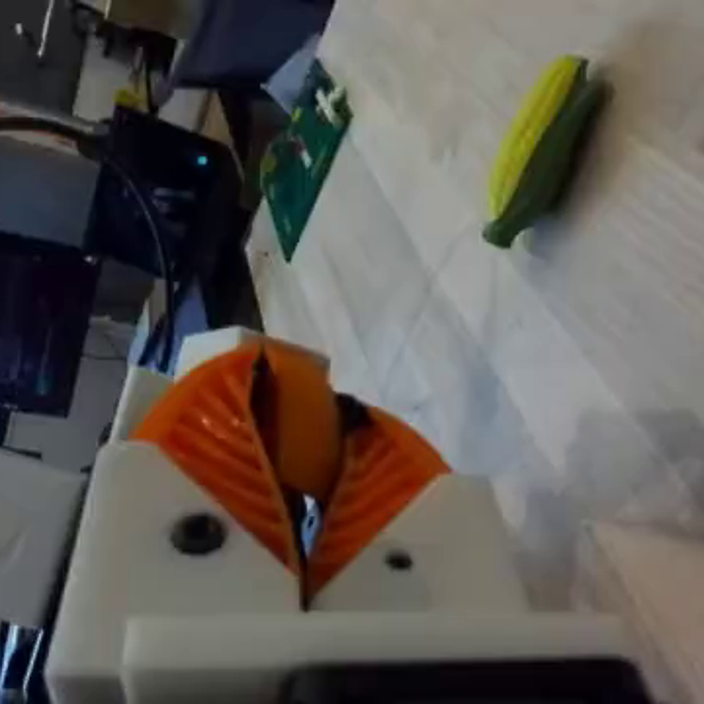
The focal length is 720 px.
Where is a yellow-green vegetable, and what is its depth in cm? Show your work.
Pixel: (540, 135)
Edge pixels: (500, 246), (579, 57)
Apparent size = √((579 - 500)² + (246 - 57)²) = 205 px
Real size ≈ 9.1 cm
Distance from the camera = focal length × real size / apparent size = 720 × 9.1 / 205 = 32.0 cm
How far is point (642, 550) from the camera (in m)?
0.263
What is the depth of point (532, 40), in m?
0.389
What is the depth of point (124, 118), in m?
1.465
